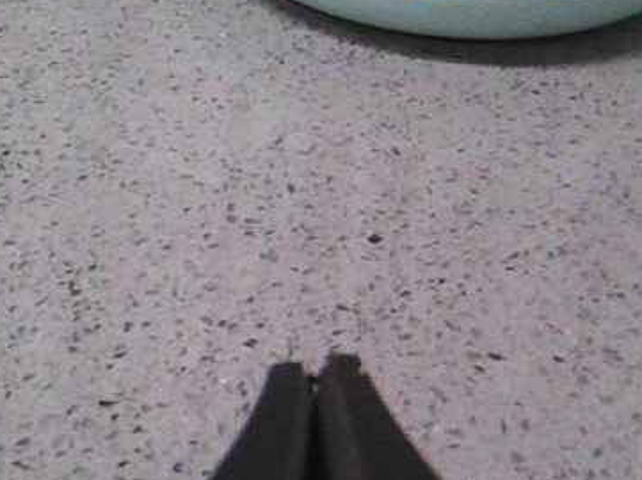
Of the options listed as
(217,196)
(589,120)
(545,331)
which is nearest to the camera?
(545,331)

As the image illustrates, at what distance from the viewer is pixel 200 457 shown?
16.4 cm

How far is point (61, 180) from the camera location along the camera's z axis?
22.4cm

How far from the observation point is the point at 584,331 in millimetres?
194

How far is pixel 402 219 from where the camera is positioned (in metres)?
0.220

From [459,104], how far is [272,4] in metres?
0.085

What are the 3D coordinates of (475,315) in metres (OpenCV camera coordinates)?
(0.035, 0.017, 0.196)

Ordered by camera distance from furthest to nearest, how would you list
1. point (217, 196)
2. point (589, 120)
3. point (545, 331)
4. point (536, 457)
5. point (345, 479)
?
point (589, 120), point (217, 196), point (545, 331), point (536, 457), point (345, 479)

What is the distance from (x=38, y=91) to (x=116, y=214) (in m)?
0.064

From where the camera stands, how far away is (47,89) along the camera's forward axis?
0.257 metres

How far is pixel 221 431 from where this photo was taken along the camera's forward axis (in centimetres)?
16.9

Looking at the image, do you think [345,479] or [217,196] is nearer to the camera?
[345,479]

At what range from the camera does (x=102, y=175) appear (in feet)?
0.745

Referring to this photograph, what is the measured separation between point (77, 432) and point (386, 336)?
6.6 centimetres

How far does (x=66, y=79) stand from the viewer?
10.30 inches

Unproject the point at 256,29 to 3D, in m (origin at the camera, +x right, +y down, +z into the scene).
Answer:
(-0.022, -0.071, 0.291)

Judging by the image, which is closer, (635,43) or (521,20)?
(521,20)

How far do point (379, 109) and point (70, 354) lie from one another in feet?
0.396

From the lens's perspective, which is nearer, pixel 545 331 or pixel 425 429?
pixel 425 429

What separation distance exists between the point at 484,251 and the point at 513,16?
0.092 m

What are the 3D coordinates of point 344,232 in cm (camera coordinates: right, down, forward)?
(0.6, -0.2, 21.5)

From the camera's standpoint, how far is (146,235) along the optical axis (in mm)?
210

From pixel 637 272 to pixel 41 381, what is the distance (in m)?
0.137
